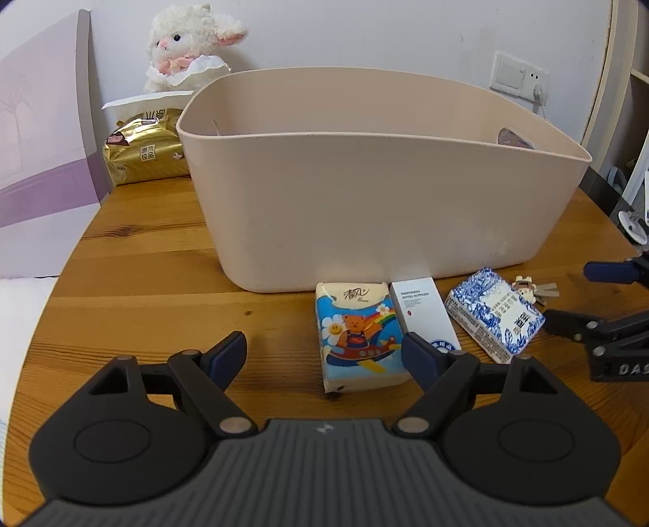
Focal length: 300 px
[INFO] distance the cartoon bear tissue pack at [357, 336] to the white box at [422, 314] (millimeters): 49
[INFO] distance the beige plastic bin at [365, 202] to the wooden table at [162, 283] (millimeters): 169
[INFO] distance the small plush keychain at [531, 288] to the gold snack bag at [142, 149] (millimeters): 425
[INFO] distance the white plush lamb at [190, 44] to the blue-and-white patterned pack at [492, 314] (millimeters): 473
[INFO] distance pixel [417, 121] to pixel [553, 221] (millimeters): 196
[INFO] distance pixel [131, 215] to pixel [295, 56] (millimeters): 383
